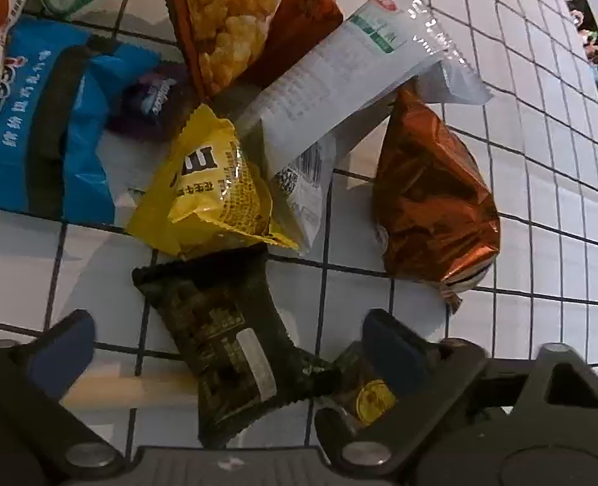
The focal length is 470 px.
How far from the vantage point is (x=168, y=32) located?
0.196m

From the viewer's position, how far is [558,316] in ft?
0.902

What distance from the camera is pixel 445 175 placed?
0.177m

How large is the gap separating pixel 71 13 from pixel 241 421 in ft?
0.566

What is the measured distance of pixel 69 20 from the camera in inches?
6.49

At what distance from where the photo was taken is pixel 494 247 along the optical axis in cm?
17.6

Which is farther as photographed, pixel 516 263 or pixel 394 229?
pixel 516 263

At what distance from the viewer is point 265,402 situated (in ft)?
0.488

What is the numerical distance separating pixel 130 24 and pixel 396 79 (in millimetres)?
121

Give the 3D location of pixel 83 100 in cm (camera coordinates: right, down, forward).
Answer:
(-7.4, -4.9, 14.4)

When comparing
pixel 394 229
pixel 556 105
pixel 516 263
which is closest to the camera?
pixel 394 229

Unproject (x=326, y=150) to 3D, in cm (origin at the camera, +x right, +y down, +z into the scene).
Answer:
(1.1, -3.6, 18.4)

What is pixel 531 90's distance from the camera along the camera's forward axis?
309mm

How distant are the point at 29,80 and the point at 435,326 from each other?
0.690 feet

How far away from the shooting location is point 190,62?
0.158 metres

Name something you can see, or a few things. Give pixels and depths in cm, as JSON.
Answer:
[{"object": "dark green foil packet", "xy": [228, 352], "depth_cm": 14.8}]

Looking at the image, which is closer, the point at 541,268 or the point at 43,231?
the point at 43,231

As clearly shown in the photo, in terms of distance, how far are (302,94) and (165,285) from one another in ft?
0.277
